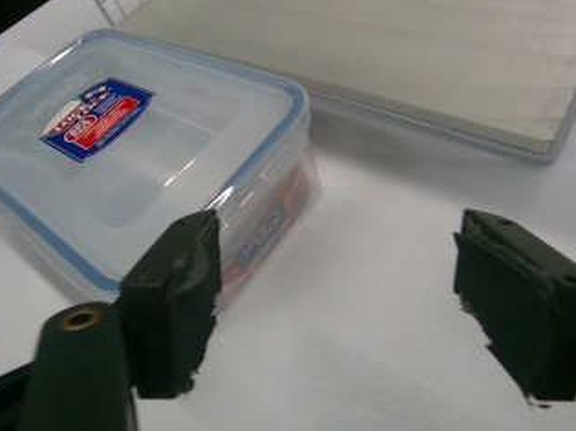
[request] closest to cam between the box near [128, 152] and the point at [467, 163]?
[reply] In the comparison between the box near [128, 152] and the point at [467, 163], the closer to the camera is the box near [128, 152].
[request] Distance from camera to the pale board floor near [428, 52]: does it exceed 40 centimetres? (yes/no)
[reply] No
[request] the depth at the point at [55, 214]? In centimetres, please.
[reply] From the viewpoint of this photo, the point at [55, 214] is 18.2 centimetres away.
